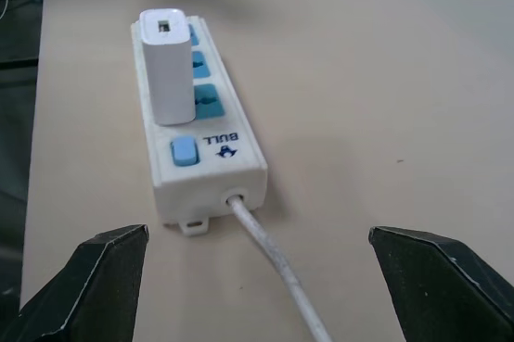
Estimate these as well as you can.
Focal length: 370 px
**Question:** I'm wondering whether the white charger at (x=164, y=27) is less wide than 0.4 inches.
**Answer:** No.

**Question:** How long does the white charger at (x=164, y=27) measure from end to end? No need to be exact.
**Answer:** 2 inches, roughly.

